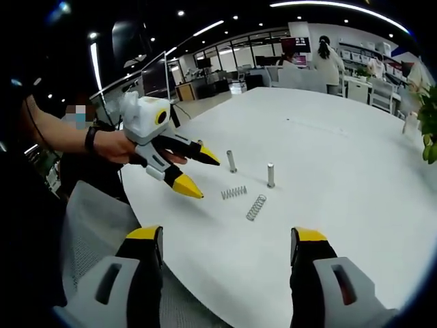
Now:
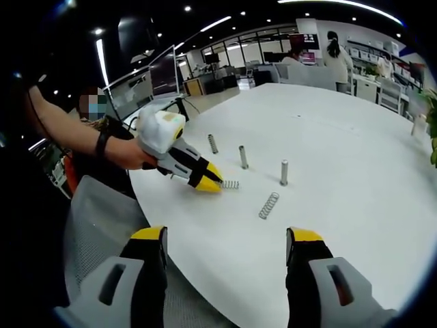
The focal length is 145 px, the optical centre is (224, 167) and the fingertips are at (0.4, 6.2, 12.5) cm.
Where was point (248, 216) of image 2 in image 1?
[237, 218]
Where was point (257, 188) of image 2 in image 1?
[245, 191]
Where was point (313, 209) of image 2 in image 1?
[301, 210]
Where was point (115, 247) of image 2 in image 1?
[110, 251]
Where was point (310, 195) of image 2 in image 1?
[298, 197]
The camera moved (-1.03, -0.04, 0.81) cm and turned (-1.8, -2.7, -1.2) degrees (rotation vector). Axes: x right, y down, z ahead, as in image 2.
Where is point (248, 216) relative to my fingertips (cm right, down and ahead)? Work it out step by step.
In image 1: (237, 218)
Lens distortion: small
Without the rotation = (237, 218) rotated by (1.8, 2.7, 1.2) degrees = (243, 214)
Shift in x = 243 - 248 = -5 px, too small to triangulate
Estimated depth: about 24.4 cm
Right of the camera: about 4.4 cm
Down from the camera: about 8.7 cm
From the fingertips = (right, down, depth) - fingertips = (4.4, 8.7, 24.4) - (0.4, 6.2, 12.5) = (4.0, 2.5, 11.9) cm
Would the fingertips close on that exact spot? no
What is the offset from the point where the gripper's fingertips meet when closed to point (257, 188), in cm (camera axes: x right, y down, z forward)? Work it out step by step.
In image 1: (245, 191)
Lens distortion: small
Without the rotation = (245, 191) rotated by (1.8, 2.7, 1.2) degrees = (251, 187)
Shift in x = 251 - 257 = -6 px, too small to triangulate
Estimated depth: about 28.5 cm
Right of the camera: about 6.8 cm
Down from the camera: about 4.4 cm
From the fingertips = (right, down, depth) - fingertips = (6.8, 4.4, 28.5) - (0.4, 6.2, 12.5) = (6.4, -1.8, 16.0) cm
Would the fingertips close on that exact spot? no
